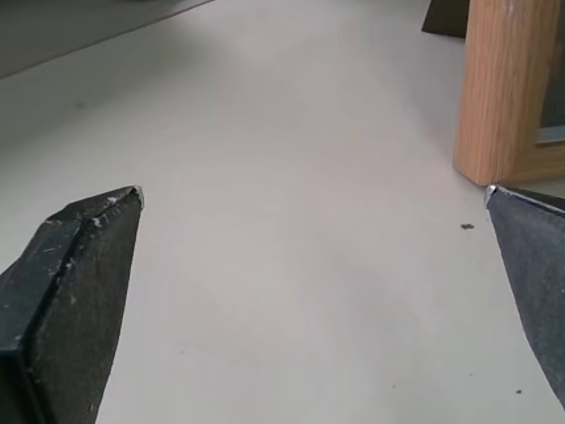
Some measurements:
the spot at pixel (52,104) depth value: 210mm
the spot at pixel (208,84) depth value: 223mm
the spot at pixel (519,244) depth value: 93mm
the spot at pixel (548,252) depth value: 84mm
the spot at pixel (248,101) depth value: 218mm
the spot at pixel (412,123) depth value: 217mm
